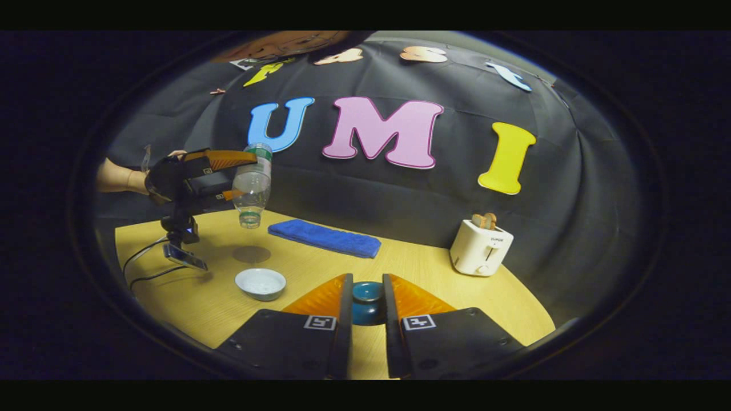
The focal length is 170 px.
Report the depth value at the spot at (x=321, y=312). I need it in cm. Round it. Around 8 centimeters.
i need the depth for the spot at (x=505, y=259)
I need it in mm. Depth: 463 millimeters.
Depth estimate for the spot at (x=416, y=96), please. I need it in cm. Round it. I'd estimate 40 centimeters.
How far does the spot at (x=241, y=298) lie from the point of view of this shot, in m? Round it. That's 0.19 meters.
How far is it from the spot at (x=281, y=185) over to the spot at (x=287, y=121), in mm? Just about 318 millimeters.
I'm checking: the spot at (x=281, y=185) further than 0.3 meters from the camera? Yes.
